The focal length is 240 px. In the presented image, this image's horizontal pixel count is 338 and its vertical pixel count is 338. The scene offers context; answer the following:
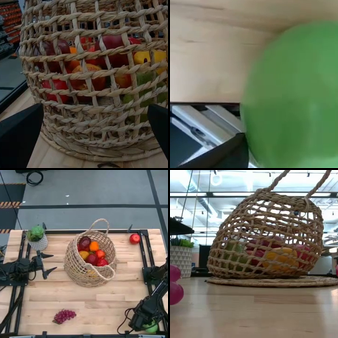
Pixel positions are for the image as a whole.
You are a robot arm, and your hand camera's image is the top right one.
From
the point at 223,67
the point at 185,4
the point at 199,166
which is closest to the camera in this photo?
the point at 199,166

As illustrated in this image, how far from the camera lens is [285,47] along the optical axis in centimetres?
8.6

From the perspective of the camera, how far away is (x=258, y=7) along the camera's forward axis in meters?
0.10

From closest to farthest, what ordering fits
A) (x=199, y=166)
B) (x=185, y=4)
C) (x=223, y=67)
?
(x=199, y=166)
(x=185, y=4)
(x=223, y=67)

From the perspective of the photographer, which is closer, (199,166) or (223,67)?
(199,166)

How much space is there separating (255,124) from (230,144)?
0.01m

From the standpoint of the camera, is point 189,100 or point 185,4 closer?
point 185,4

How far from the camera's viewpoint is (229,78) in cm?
13.2

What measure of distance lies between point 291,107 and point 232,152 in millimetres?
27

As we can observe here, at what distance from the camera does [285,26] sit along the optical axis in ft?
0.36

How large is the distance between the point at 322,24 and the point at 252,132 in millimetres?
48

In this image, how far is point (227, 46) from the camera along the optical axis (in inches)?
4.54

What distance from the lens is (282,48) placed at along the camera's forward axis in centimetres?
8.7

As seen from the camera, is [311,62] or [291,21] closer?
[311,62]

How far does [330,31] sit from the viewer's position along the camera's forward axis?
8.3cm

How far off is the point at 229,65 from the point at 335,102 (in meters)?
0.07

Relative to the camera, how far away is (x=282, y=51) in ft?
0.28

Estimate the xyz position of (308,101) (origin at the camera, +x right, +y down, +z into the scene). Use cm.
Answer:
(1.8, 0.6, 7.6)

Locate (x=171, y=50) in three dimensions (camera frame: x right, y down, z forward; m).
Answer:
(-0.033, -0.014, 0.113)

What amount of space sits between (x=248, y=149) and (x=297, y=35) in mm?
52

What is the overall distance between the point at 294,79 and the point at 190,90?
0.07 meters

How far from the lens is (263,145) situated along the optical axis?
0.09m

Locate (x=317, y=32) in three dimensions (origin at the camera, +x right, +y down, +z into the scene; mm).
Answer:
(22, -19, 84)
